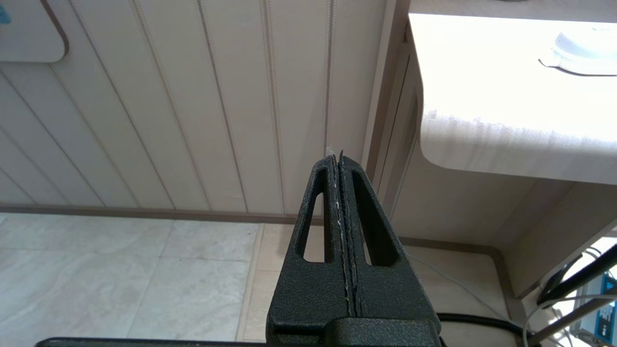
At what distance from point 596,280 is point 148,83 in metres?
1.166

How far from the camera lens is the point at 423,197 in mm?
858

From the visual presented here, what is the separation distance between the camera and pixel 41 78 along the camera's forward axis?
27.57 inches

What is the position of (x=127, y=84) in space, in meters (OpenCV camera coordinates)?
(-0.412, -0.211, 0.699)

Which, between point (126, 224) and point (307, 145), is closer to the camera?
point (307, 145)

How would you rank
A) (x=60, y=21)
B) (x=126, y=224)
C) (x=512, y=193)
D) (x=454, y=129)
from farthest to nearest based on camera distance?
1. (x=126, y=224)
2. (x=512, y=193)
3. (x=60, y=21)
4. (x=454, y=129)

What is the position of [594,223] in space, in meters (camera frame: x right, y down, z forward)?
(0.593, 0.094, 0.670)

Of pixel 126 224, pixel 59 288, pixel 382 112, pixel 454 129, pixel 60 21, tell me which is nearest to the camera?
pixel 454 129

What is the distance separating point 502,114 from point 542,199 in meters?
0.670

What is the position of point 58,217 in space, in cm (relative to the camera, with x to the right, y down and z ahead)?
(-86.3, 13.1, 106.5)

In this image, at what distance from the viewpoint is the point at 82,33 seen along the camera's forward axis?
24.45 inches

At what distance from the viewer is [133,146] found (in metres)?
0.837

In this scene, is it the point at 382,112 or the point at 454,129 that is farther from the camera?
the point at 382,112

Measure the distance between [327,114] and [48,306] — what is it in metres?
0.936

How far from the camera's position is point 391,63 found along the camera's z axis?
0.432 metres

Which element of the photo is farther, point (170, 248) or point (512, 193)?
point (170, 248)

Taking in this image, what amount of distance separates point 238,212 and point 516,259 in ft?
2.756

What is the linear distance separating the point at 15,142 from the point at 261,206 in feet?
2.263

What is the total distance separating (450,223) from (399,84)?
61.5 centimetres

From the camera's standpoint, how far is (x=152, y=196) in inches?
38.99

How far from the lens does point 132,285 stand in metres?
0.904

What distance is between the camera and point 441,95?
0.280 meters

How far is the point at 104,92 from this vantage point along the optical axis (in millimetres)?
719
